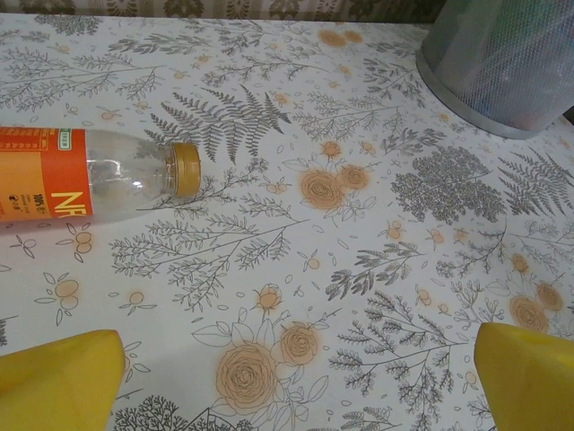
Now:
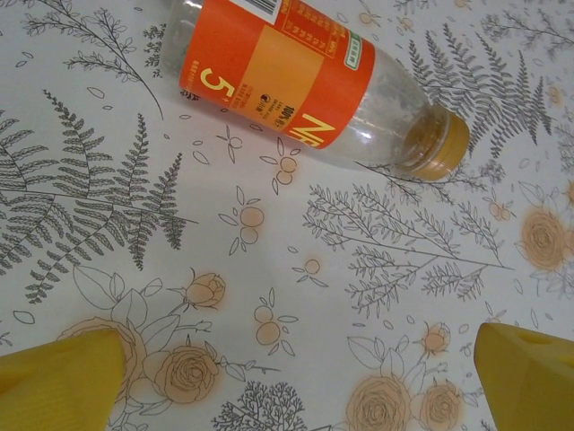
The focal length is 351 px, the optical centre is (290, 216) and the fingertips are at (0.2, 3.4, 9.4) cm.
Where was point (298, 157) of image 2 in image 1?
[90, 228]
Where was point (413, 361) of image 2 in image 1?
[257, 323]
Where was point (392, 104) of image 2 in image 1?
[126, 158]
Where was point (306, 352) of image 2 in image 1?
[159, 363]
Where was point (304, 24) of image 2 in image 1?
[14, 139]
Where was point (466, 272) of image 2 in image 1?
[271, 239]
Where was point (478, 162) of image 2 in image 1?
[243, 165]
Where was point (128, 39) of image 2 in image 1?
out of view
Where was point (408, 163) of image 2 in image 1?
[174, 190]
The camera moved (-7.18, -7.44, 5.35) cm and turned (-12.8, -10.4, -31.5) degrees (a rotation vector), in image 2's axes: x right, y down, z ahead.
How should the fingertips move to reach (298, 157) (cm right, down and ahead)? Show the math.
In image 1: (90, 228)
Lens distortion: small
Without the rotation = (90, 228) rotated by (12.8, 10.4, 31.5) degrees = (200, 67)
Disparity in x = 200 − 298 = -98 px
Pixels from centre = 200 − 290 = -90 px
Depth = (focal length × move right − pixels from centre × move ahead) / disparity = (351 × (-7.18) − (-90) × 5.35) / (-98) = (-2520.18 − (-481.5)) / (-98) = -2038.68 / (-98) = 20.8 cm
Right of the camera = (x − centre x) × depth / focal length = (298 − 290) × 20.8 / 351 = 0.5 cm
Down from the camera = (y − centre y) × depth / focal length = (157 − 216) × 20.8 / 351 = -3.5 cm
Offset = (right, down, depth) − fingertips = (0.5, -3.5, 20.8) − (0.2, 3.4, 9.4) = (0.3, -6.9, 11.4) cm
Between the fingers? no
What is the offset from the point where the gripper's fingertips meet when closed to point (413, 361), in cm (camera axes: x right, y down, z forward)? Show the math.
In image 1: (257, 323)
Lens distortion: small
Without the rotation = (257, 323) rotated by (12.8, 10.4, 31.5) degrees = (290, 230)
Disparity in y = 230 − 361 = -131 px
Pixels from centre = 230 − 216 = 14 px
Depth = (focal length × move down − pixels from centre × move ahead) / disparity = (351 × (-7.44) − 14 × 5.35) / (-131) = (-2611.44 − 74.9) / (-131) = -2686.34 / (-131) = 20.5 cm
Right of the camera ≈ 7.3 cm
Down from the camera ≈ 8.6 cm
Offset = (right, down, depth) − fingertips = (7.3, 8.6, 20.5) − (0.2, 3.4, 9.4) = (7.1, 5.2, 11.1) cm
Between the fingers? no
